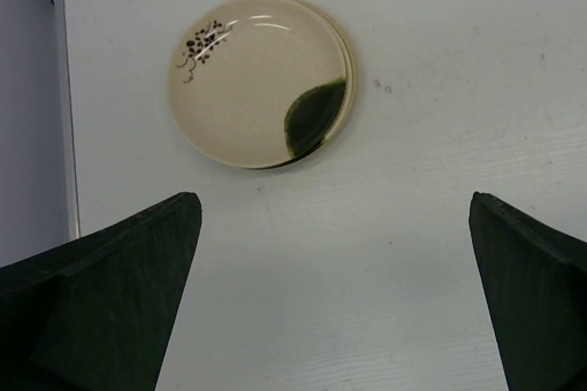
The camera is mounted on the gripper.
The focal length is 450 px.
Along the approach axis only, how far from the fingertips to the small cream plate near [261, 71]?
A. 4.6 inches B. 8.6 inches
B.
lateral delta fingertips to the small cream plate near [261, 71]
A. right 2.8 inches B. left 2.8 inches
B.
